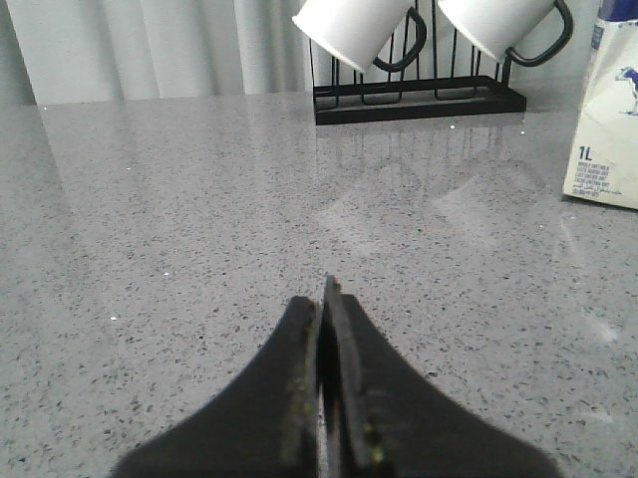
deeper of point column 490, row 94 and point column 274, row 235 = Point column 490, row 94
camera-to-point column 200, row 366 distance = 21.0 cm
camera range gap point column 94, row 81 over point column 575, row 316 = 46.2 cm
point column 86, row 264 to point column 274, row 235 straight line = 11.3 cm
